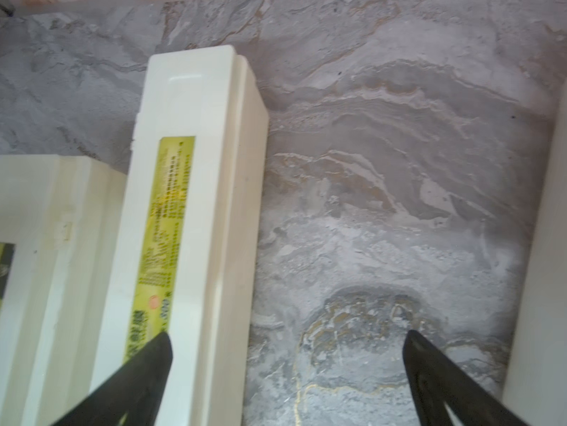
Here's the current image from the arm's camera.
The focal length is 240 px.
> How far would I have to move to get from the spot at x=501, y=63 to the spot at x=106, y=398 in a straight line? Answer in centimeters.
~34.2 centimeters
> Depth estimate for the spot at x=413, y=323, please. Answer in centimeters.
The camera is 19.8 centimeters from the spot at x=413, y=323.
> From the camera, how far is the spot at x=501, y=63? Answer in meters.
Maybe 0.215 meters.
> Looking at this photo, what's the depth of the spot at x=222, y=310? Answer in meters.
About 0.160 meters from the camera.
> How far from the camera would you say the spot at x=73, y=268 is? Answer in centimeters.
Estimated at 19.2 centimeters.
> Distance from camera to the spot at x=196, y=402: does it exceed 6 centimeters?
yes
